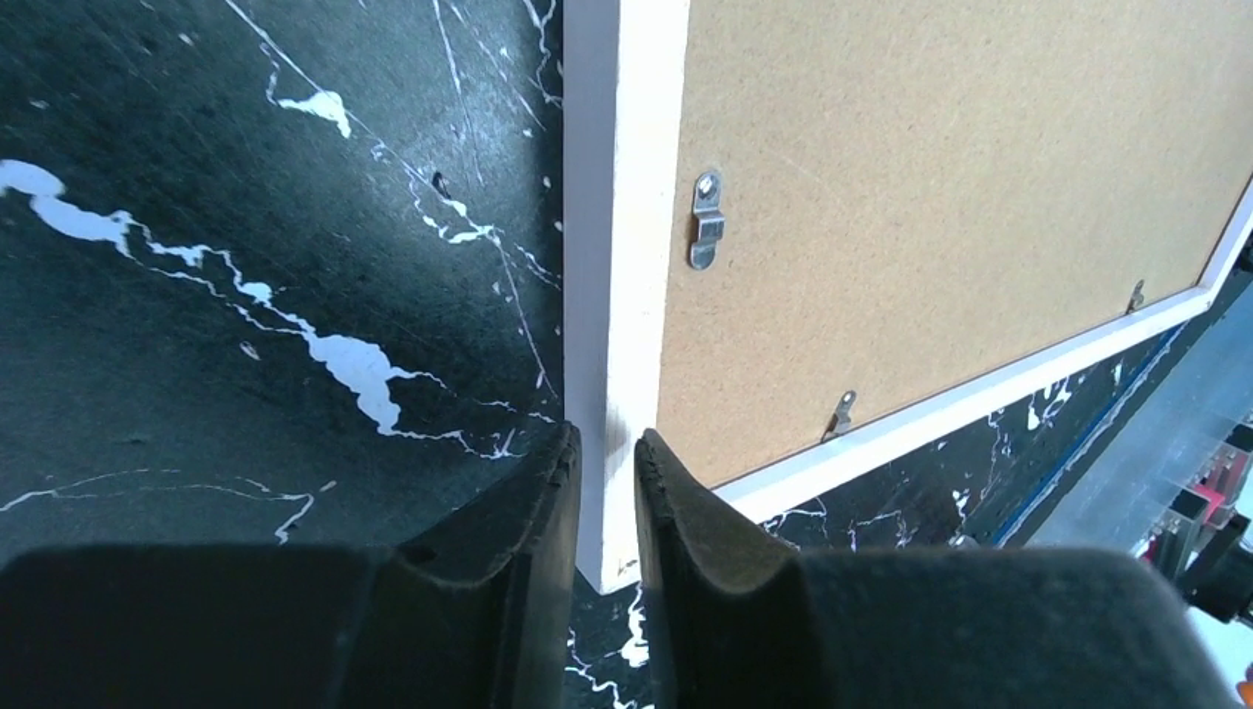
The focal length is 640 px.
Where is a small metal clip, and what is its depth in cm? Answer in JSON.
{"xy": [707, 200], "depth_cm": 15.2}
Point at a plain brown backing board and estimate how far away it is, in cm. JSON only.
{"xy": [980, 155], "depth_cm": 20.6}
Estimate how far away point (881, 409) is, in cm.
24.5
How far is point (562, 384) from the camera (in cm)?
16.5
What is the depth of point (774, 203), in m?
0.17
